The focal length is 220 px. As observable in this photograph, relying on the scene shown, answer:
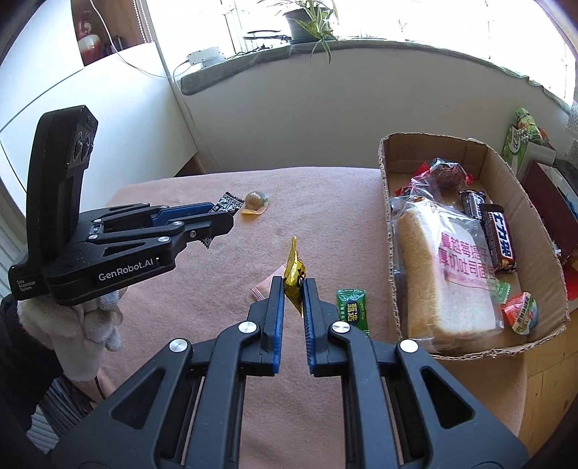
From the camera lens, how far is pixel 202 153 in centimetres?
83.0

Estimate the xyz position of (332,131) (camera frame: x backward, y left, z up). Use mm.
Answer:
(-651, -133, 302)

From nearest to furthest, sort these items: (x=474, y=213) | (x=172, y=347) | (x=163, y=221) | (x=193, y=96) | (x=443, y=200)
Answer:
(x=172, y=347)
(x=163, y=221)
(x=474, y=213)
(x=443, y=200)
(x=193, y=96)

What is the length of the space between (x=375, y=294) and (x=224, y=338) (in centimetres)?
15.2

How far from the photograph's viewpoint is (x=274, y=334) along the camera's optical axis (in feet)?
0.25

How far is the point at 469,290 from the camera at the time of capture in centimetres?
11.1

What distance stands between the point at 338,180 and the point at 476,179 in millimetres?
218

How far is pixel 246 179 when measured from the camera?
1.152ft

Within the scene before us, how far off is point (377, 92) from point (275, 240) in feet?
1.81

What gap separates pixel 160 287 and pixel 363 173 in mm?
314

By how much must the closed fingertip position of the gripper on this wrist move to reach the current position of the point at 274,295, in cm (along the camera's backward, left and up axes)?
(2.9, 0.9, 0.5)

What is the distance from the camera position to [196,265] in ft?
0.82

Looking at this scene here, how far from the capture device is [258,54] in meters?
0.51

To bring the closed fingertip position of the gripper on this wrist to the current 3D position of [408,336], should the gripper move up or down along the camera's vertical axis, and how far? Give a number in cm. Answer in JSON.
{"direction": "down", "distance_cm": 3.0}

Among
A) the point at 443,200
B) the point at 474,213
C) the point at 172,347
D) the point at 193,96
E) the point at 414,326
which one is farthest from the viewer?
the point at 193,96

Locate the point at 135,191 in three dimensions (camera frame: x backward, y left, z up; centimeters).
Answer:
(-44.0, 37.7, 8.7)

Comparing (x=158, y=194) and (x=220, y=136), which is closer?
(x=158, y=194)

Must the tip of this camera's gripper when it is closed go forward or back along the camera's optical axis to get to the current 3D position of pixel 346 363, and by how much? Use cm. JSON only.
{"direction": "back", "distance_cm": 6.5}

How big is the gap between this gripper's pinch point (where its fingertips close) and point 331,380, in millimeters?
88

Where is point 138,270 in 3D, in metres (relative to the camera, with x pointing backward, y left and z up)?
(-0.094, 0.078, -0.022)

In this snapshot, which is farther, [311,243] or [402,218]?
[311,243]

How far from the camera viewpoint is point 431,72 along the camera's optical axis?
1.361 feet

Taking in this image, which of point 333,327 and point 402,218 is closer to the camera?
point 333,327

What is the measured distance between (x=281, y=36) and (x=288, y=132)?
63.1 cm

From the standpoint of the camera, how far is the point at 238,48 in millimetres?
1014

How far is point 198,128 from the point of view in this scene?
2.439ft

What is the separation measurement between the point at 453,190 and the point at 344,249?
166 mm
